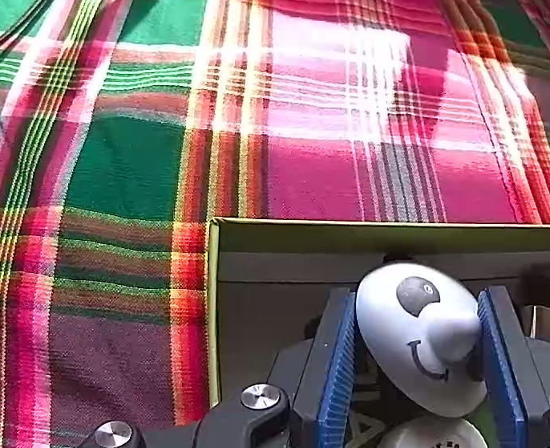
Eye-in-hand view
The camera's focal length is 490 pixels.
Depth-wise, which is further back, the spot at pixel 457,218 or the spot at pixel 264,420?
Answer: the spot at pixel 457,218
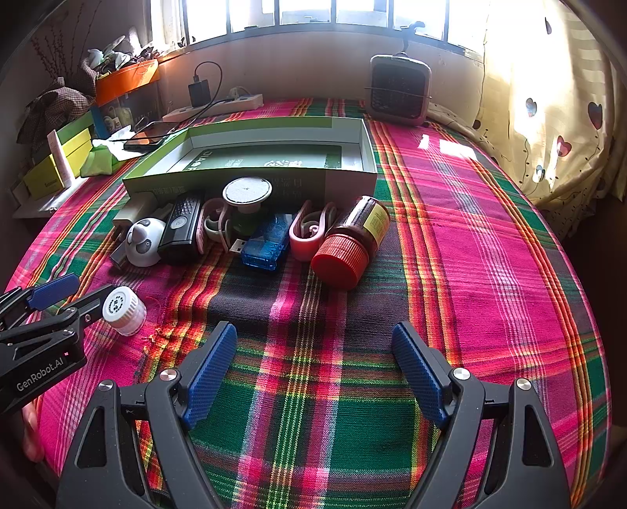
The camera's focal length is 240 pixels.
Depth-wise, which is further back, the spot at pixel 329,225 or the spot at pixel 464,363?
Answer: the spot at pixel 329,225
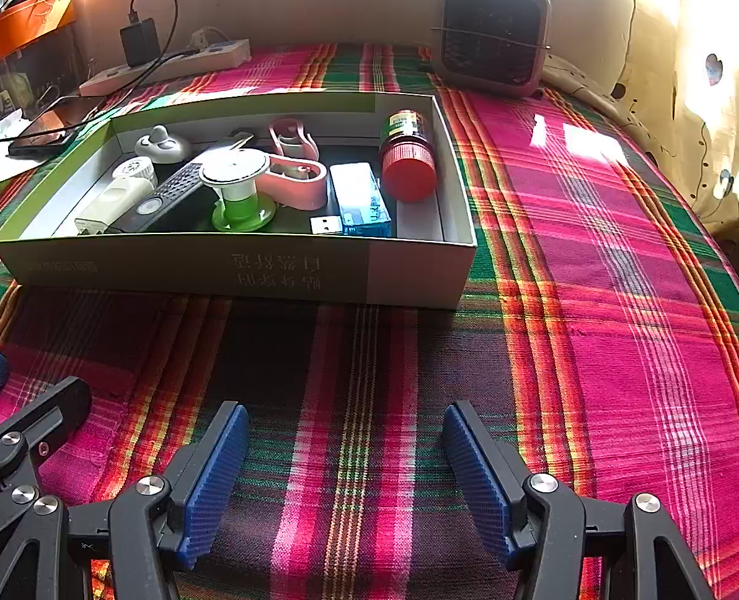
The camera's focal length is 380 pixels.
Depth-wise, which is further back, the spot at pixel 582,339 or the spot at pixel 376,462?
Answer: the spot at pixel 582,339
